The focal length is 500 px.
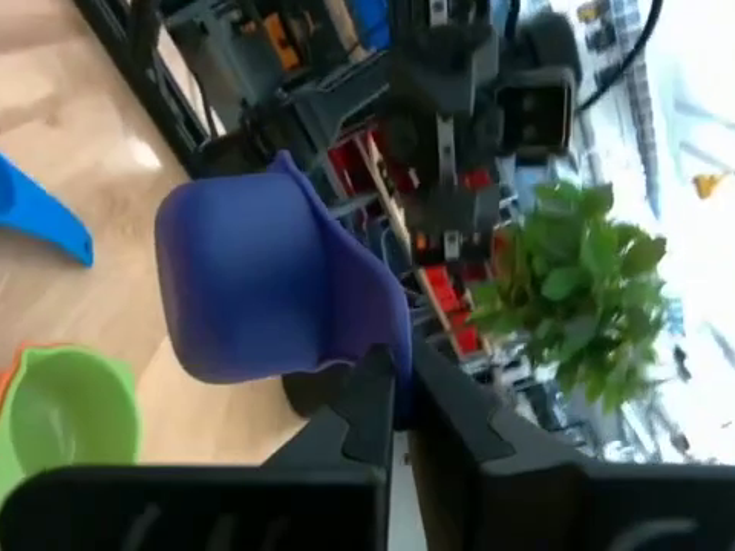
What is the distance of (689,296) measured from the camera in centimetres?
441.8

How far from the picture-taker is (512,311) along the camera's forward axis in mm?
474

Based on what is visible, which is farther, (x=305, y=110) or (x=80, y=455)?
(x=305, y=110)

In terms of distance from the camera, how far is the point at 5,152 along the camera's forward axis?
12.23 inches

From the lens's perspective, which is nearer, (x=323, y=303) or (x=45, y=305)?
(x=323, y=303)

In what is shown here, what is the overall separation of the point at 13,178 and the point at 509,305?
40.5cm

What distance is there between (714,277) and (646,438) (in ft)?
5.435

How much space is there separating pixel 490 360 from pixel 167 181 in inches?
133.04

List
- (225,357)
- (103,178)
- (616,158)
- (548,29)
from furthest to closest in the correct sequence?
(616,158) → (103,178) → (548,29) → (225,357)

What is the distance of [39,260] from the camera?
0.305m

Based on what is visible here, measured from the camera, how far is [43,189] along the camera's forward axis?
11.96 inches

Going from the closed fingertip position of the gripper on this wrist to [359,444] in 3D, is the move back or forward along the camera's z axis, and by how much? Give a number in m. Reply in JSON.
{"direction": "back", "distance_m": 0.046}

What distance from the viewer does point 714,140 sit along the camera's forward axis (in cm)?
350.6

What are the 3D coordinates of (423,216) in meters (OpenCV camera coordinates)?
(0.034, -0.037, 0.314)

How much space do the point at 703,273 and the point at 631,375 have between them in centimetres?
446.0

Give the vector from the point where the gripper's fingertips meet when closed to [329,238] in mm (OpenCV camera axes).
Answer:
(-14, -29, 12)

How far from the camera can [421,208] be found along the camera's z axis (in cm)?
31.1

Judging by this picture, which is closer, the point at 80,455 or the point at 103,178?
the point at 80,455

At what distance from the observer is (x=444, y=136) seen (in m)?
0.291

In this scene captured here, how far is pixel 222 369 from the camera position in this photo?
122mm

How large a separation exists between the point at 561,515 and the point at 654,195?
4607 mm

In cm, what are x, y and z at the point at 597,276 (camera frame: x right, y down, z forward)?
(19.4, 0.1, 42.8)

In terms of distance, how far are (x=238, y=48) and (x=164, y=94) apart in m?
2.980

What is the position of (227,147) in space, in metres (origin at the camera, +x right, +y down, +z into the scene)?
(-0.153, -0.139, 0.533)

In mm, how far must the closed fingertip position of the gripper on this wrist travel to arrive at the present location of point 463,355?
3686

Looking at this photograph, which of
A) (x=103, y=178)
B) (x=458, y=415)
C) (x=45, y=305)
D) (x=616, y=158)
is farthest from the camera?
(x=616, y=158)

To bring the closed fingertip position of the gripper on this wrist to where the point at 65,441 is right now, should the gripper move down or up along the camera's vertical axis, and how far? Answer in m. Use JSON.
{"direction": "down", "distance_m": 0.069}
